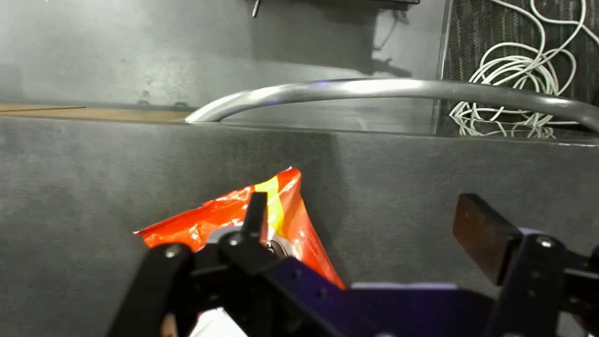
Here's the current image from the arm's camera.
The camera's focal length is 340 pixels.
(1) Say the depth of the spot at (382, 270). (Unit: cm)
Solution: 35.7
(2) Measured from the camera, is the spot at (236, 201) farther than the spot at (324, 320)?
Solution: yep
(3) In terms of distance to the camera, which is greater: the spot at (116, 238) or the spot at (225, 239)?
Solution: spot at (116, 238)
